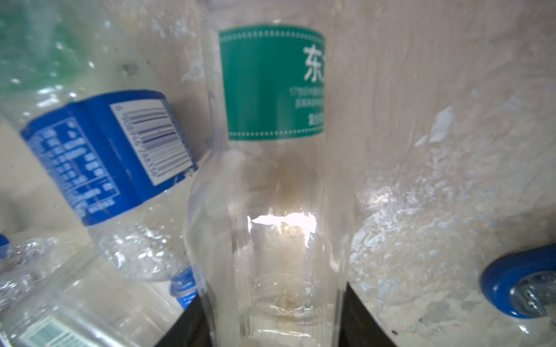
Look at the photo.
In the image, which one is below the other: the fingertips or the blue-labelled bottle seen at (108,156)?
The fingertips appear below the blue-labelled bottle seen at (108,156) in the image.

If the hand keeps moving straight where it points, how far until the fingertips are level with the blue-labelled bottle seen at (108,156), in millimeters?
8 millimeters ahead.

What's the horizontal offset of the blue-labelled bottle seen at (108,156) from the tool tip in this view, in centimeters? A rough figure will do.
My estimate is 6 centimeters to the left.

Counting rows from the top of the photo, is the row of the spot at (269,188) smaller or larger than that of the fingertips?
The row number is smaller for the spot at (269,188).

